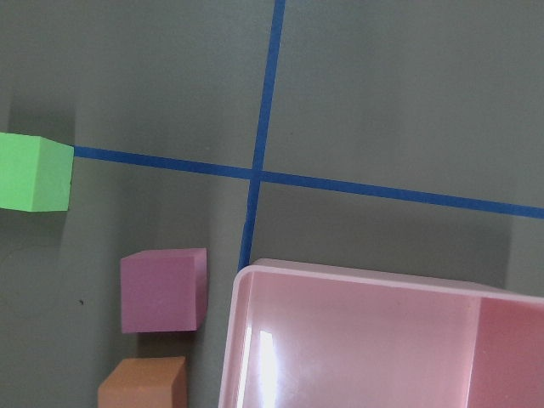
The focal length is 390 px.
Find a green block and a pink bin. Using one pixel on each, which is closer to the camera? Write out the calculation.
Green block: at (35, 163), depth ≈ 31.5 cm
Pink bin: at (324, 336), depth ≈ 38.1 cm
Compare the depths: 31.5 < 38.1
Closer to the camera: green block
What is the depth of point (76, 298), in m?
0.376
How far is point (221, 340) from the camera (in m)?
0.380
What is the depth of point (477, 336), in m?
0.383
